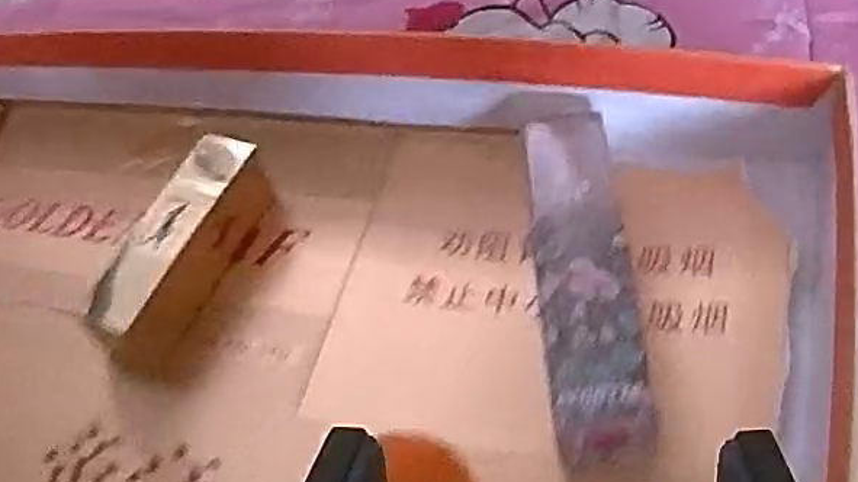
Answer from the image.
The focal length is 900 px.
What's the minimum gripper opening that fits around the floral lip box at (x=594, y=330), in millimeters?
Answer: 20 mm
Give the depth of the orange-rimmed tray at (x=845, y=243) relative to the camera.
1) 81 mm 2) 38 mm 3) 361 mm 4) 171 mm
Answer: 4
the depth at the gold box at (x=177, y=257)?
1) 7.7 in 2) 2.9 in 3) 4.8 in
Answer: 1
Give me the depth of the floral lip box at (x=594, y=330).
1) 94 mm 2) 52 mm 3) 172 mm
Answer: 3
